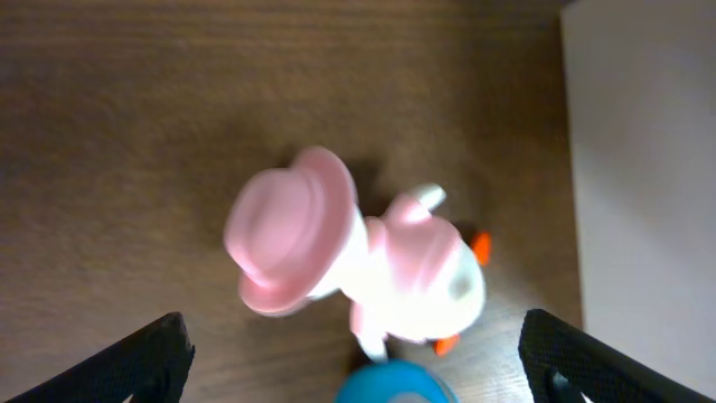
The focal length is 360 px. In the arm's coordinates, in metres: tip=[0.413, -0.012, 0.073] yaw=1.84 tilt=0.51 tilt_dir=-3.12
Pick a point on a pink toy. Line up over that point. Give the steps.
Pink toy: pixel (396, 259)
Going straight down, the gripper lands at: (339, 290)
Offset right in the image ≈ 0.021 m
Offset up in the image ≈ 0.013 m
Image right, in the arm's axes = (cos(yaw), sin(yaw)) = (cos(1.84), sin(1.84)) = (-0.266, 0.964)
Image up, in the arm's axes = (-sin(yaw), cos(yaw)) = (-0.964, -0.266)
Move = offset right × image right + offset up × image up = 0.021 × (-0.266, 0.964) + 0.013 × (-0.964, -0.266) = (-0.018, 0.017) m
New position = tip + move = (0.413, -0.012) + (-0.018, 0.017) = (0.395, 0.005) m
Distance to move = √((-0.018)² + 0.017²) = 0.025 m
Lined up before moving (within 0.02 m)? 0.025 ≥ 0.02, so no
